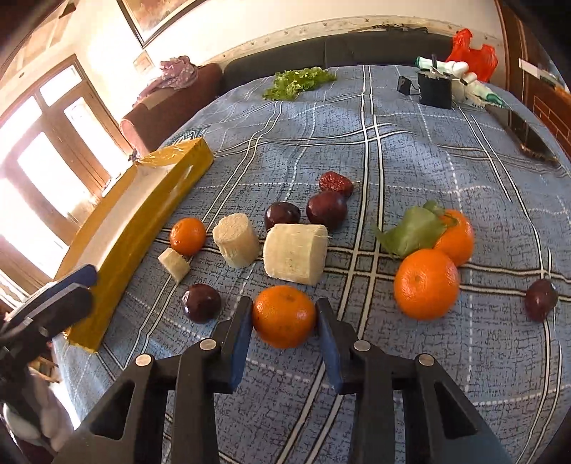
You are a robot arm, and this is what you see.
The estimated depth of pixel (186,131) from the camera is 432 mm.
Depth-wise, pixel (206,232) exceeds pixel (286,281) by 56 mm.
Compared with pixel (308,309), pixel (170,215) is farther from the lens by 133 mm.
